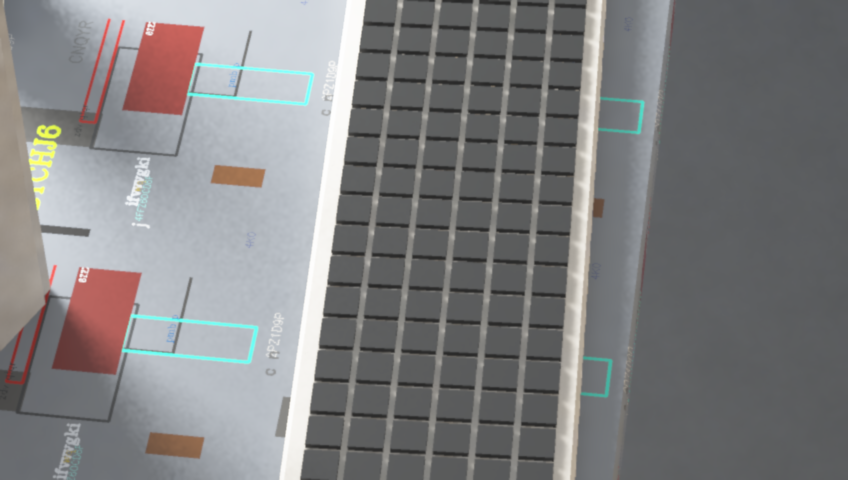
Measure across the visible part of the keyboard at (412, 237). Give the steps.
Actual size ≈ 13.0 cm
Opposite edges: (315, 231), (589, 249)
Size in the image = √((589 − 315)² + (249 − 231)²) = 275 px
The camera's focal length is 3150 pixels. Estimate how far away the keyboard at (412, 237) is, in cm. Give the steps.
Depth = focal length × actual size / size in the image = 3150 × 13.0 / 275 = 148.9 cm
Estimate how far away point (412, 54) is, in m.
1.562
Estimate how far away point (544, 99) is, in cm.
154.1
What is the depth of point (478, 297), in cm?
145.5
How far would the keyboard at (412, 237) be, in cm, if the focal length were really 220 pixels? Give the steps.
Depth = focal length × actual size / size in the image = 220 × 13.0 / 275 = 10.4 cm
